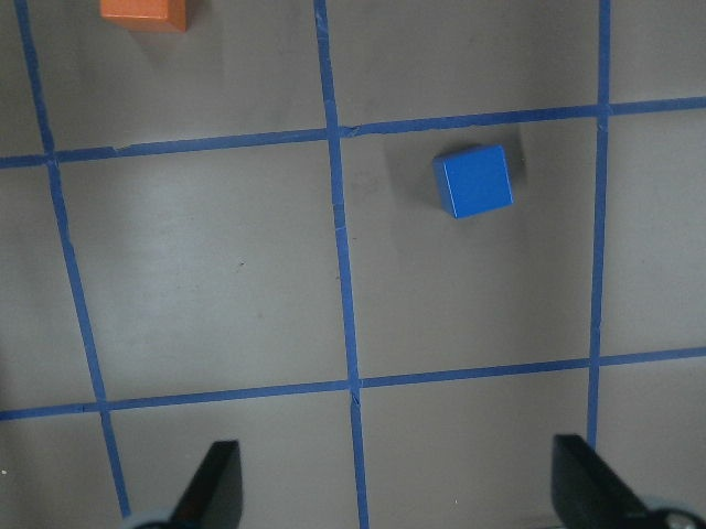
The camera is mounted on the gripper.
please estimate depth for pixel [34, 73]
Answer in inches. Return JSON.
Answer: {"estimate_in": 16.8}
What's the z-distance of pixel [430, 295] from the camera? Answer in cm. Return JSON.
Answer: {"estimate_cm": 48.3}
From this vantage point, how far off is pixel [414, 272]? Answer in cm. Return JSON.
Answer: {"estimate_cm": 47.7}
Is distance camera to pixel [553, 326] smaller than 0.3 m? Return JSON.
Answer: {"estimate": false}
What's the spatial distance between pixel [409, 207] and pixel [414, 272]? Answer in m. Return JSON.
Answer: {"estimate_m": 0.061}
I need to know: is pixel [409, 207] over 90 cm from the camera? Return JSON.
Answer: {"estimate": false}
